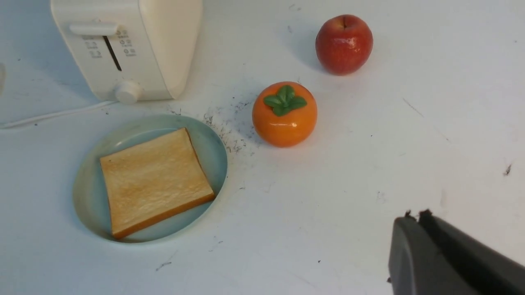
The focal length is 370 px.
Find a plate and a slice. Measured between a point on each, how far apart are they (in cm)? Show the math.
Plate: pixel (144, 129), depth: about 51.0 cm
Slice: pixel (157, 184), depth: about 42.3 cm
Gap in the image plane: about 8.1 cm
Depth gap = 51.0 - 42.3 = 8.7 cm
Total distance = sqrt(gap in the image plane^2 + depth gap^2) = sqrt(8.1^2 + 8.7^2) = 11.9 cm
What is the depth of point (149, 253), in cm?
40.7
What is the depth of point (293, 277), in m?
0.379
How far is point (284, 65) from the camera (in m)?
0.584
